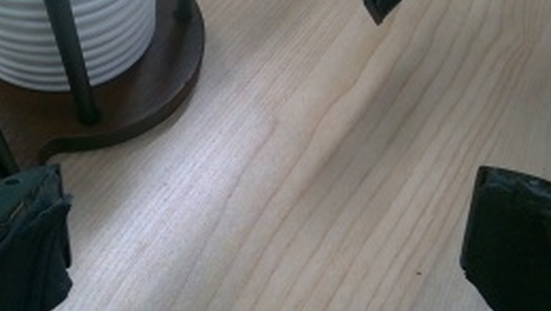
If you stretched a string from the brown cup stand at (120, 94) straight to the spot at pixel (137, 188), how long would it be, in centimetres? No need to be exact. Approximately 4 cm.
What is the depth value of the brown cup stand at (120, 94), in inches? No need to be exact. Approximately 7 in.
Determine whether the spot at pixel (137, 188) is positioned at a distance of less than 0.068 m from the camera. no
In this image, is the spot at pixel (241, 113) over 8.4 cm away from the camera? yes
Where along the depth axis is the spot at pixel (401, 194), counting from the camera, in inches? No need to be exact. 8 in.
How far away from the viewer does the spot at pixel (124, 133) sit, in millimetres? About 170 mm.
